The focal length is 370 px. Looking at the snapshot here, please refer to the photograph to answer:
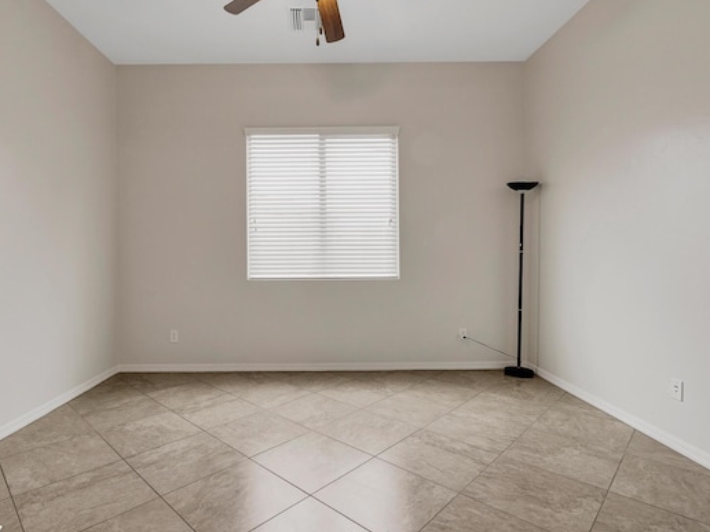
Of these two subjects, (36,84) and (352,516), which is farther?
(36,84)

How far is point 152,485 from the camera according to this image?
175 cm

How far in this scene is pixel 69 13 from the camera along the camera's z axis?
266 cm

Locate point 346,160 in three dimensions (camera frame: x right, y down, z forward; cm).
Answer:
(-11, -105, 362)

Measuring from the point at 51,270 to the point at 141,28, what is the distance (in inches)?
83.0

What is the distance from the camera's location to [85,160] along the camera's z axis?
9.75 ft

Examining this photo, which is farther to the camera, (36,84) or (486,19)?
(486,19)

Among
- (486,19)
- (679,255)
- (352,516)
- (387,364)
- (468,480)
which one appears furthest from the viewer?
(387,364)

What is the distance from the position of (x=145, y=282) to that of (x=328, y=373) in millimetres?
2021

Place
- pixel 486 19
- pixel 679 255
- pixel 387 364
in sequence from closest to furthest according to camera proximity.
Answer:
pixel 679 255
pixel 486 19
pixel 387 364

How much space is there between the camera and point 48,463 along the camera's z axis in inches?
75.1

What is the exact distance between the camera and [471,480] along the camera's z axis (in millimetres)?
1930

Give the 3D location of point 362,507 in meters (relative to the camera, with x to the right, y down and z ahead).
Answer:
(0.03, 1.10, 1.68)

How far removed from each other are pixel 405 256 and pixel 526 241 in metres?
1.19

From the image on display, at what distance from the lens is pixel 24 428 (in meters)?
2.28

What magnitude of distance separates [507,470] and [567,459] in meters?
0.41

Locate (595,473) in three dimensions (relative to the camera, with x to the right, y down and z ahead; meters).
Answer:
(1.25, 1.09, 2.06)

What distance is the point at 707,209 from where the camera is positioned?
7.12ft

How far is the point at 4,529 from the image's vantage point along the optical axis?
1419mm

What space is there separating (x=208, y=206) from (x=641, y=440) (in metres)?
3.78

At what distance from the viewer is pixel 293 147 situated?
3.57m

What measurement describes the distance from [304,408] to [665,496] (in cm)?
205

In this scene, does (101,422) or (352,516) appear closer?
(352,516)
